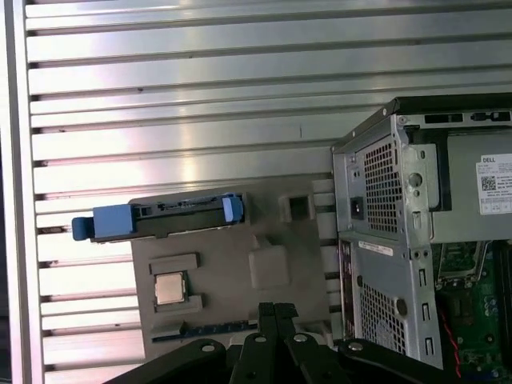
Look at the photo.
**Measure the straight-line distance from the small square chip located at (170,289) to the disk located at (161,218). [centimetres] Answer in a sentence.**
Measured point to point, the small square chip and the disk are 16.3 centimeters apart.

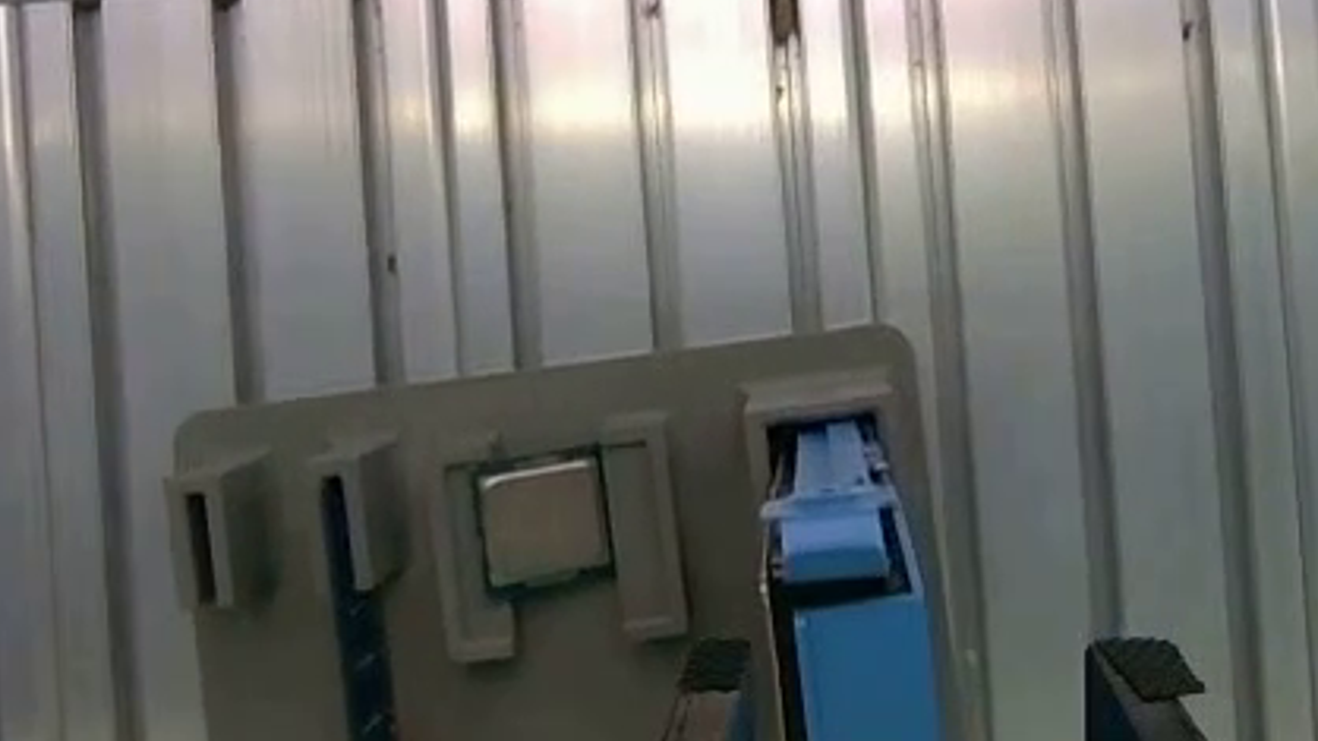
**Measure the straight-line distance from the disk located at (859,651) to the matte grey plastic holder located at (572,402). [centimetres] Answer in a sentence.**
Measured point to point, the disk and the matte grey plastic holder are 16.9 centimeters apart.

